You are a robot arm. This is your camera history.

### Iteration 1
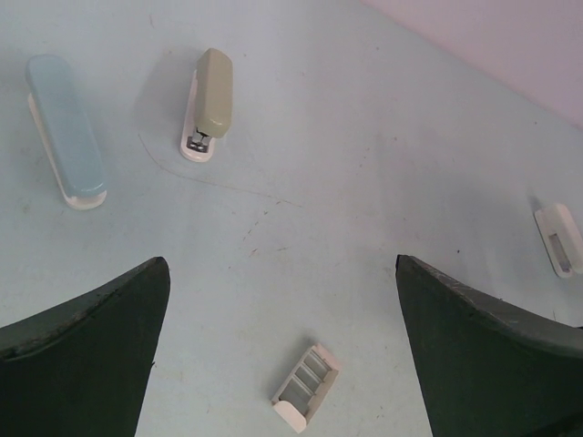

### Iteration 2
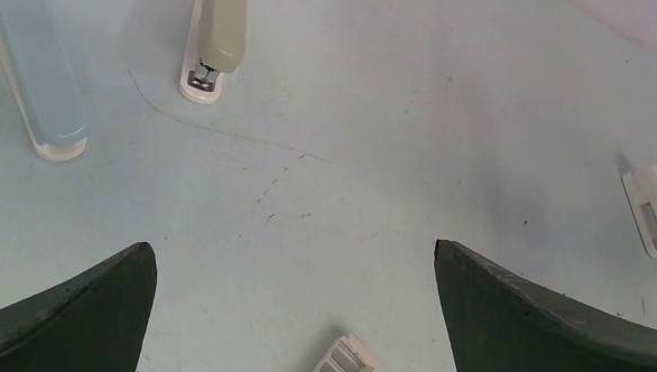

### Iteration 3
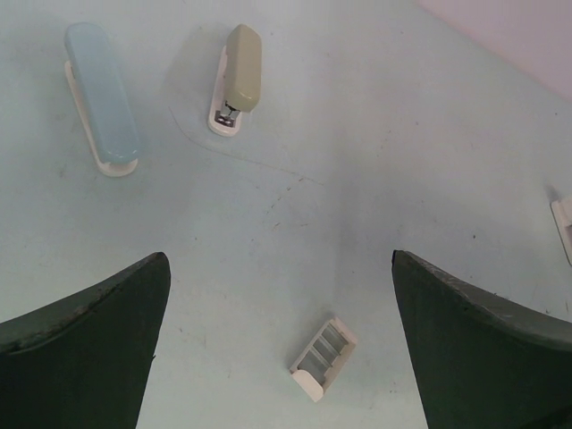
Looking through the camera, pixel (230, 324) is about 29.9 centimetres away.
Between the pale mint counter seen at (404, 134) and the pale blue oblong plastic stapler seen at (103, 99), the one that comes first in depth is the pale blue oblong plastic stapler.
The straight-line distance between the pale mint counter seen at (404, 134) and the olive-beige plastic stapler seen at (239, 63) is 24.3 centimetres.
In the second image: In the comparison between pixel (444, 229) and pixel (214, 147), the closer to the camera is pixel (214, 147).
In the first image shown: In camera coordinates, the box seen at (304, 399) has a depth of 31.6 centimetres.
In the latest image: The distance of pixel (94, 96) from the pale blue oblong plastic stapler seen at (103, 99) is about 0.6 centimetres.
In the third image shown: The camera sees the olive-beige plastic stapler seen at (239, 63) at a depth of 32.7 centimetres.
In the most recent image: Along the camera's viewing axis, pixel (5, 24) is 30.1 centimetres out.
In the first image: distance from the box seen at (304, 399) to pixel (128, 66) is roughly 33.3 centimetres
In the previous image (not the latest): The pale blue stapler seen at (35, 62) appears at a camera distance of 25.1 centimetres.
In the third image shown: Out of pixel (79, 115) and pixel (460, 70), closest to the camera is pixel (79, 115).
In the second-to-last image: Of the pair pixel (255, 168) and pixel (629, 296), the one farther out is pixel (629, 296).
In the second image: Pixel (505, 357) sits 10.1 centimetres from the camera.
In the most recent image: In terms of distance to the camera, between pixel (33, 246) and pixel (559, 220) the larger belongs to pixel (559, 220).
